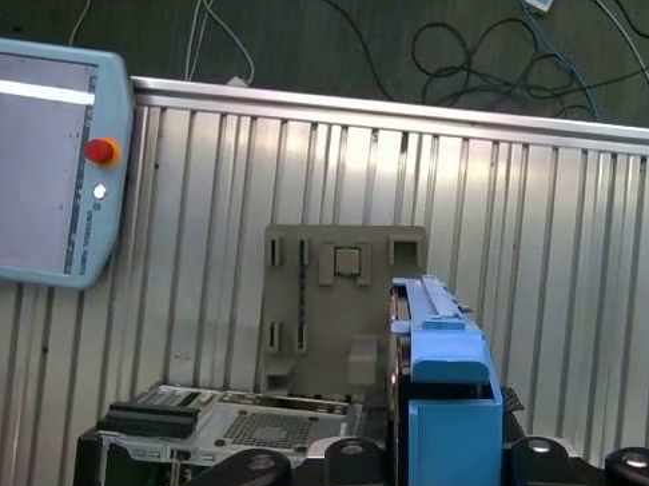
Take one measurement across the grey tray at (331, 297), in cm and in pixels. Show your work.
Actual size ≈ 22.4 cm
Opposite edges: (334, 398), (347, 225)
Apparent size = √((347 − 334)² + (398 − 225)²) = 173 px
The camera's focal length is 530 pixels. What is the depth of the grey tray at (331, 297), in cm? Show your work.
Depth = focal length × actual size ÷ apparent size = 530 × 22.4 ÷ 173 = 68.6 cm
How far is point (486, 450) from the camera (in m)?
0.12
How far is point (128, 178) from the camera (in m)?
0.69
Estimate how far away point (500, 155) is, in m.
0.70
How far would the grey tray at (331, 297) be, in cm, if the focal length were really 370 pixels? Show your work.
Depth = focal length × actual size ÷ apparent size = 370 × 22.4 ÷ 173 = 47.9 cm
